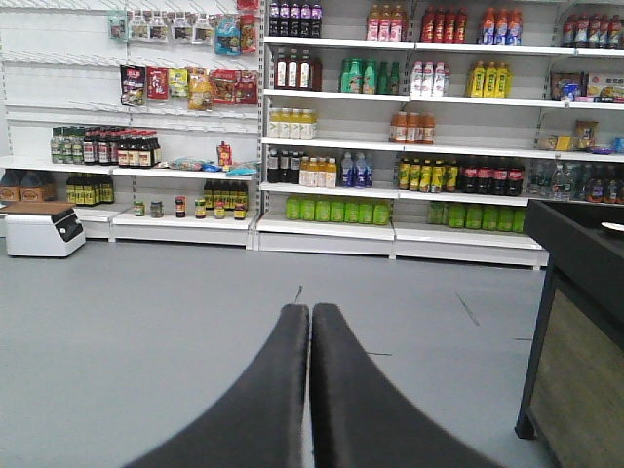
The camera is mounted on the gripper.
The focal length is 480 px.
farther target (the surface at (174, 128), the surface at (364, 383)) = the surface at (174, 128)
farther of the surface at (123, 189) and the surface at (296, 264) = the surface at (123, 189)
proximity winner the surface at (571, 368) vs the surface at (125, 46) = the surface at (571, 368)
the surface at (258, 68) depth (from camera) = 321 cm
